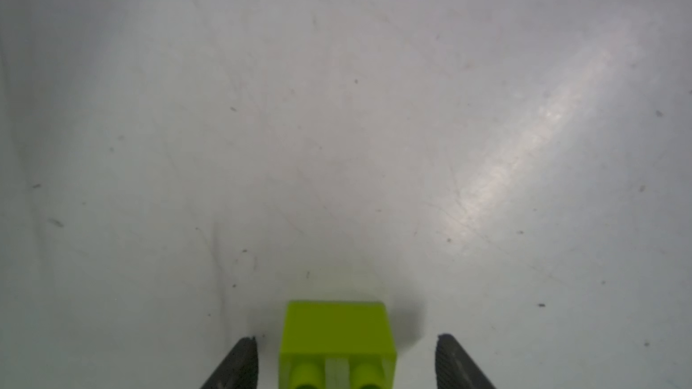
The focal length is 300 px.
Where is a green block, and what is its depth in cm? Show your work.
Location: (338, 350)
Edges: (279, 372), (393, 374)
Apparent span = √((393 - 279)² + (374 - 372)²) = 114 px
Actual span ≈ 2.8 cm
Distance = focal length · actual span / apparent span = 300 · 2.8 / 114 = 7.4 cm
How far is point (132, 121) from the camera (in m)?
0.071
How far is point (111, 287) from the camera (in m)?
0.083
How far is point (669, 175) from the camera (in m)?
0.087
